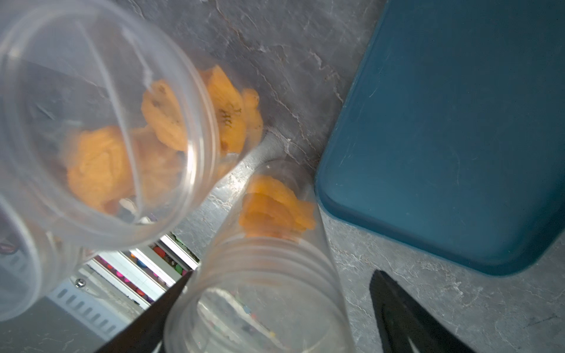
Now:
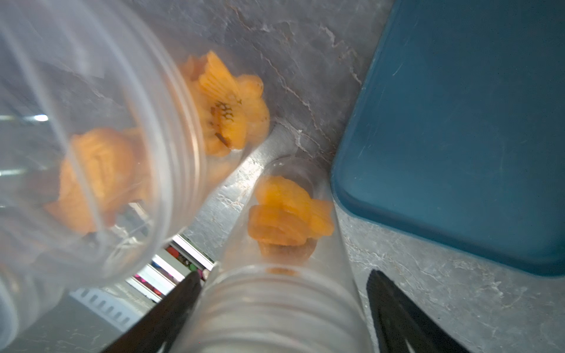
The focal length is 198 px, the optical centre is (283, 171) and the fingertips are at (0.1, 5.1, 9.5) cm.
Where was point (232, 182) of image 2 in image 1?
[224, 184]
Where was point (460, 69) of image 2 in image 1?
[424, 96]
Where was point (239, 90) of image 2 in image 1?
[240, 101]
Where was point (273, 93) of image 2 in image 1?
[266, 105]
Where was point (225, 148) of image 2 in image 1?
[221, 151]
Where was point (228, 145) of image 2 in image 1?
[225, 148]
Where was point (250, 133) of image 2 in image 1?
[245, 139]
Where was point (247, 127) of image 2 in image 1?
[243, 133]
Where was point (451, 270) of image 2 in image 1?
[419, 271]
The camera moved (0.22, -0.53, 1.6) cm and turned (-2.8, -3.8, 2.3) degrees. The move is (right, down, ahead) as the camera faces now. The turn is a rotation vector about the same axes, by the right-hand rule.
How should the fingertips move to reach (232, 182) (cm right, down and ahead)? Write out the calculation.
Match in image 1: (224, 184)
Lens distortion: small
Without the rotation = (224, 184) rotated by (2.8, 3.8, -2.3) degrees = (239, 176)
Shift in x = 239 - 232 = 7 px, too small to triangulate
Depth ~ 17.1 cm
Right of the camera = (x - centre x) * depth / focal length = (232 - 283) * 17.1 / 198 = -4.4 cm
Down from the camera = (y - centre y) * depth / focal length = (182 - 171) * 17.1 / 198 = 1.0 cm
Offset = (right, down, depth) - fingertips = (-4.4, 1.0, 17.1) - (0.1, 5.1, 9.5) = (-4.5, -4.1, 7.6) cm
Between the fingers? no
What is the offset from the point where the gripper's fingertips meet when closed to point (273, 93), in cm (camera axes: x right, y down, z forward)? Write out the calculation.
Match in image 1: (266, 105)
Lens distortion: small
Without the rotation = (266, 105) rotated by (2.8, 3.8, -2.3) degrees = (276, 95)
Shift in x = 276 - 273 = 3 px, too small to triangulate
Depth ~ 14.5 cm
Right of the camera ~ -0.8 cm
Down from the camera ~ -5.3 cm
Offset = (right, down, depth) - fingertips = (-0.8, -5.3, 14.5) - (0.1, 5.1, 9.5) = (-0.9, -10.4, 5.0) cm
Between the fingers? no
